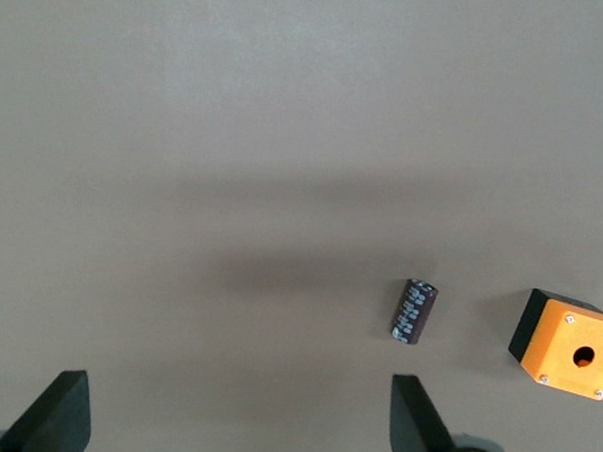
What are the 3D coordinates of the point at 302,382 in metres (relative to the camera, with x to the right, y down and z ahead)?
(0.001, 0.171, 0.574)

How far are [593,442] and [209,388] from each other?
43.6 cm

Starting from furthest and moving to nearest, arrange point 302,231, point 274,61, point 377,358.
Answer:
point 377,358
point 302,231
point 274,61

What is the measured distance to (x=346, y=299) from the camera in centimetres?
55.1

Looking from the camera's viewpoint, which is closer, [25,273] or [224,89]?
[224,89]

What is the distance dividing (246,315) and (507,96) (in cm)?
34.5

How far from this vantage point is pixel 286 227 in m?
0.53

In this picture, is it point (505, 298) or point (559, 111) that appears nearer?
point (559, 111)

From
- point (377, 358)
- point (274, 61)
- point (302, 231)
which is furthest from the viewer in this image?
point (377, 358)

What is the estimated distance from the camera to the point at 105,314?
0.55 meters

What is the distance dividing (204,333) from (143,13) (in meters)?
0.33

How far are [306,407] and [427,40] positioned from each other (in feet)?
1.33

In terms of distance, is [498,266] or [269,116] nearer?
[269,116]

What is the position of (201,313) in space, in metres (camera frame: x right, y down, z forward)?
(-0.107, 0.093, 0.550)

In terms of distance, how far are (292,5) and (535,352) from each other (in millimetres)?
413

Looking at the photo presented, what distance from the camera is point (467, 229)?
1.759 ft

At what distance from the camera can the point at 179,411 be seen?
1.898 ft

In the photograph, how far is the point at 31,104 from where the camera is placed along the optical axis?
491mm

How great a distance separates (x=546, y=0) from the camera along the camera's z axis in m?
0.48

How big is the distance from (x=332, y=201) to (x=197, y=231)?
141 millimetres

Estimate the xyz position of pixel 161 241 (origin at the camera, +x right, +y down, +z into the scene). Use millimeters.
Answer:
(-145, 16, 529)

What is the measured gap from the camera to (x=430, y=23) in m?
0.48

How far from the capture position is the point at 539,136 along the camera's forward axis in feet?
1.69
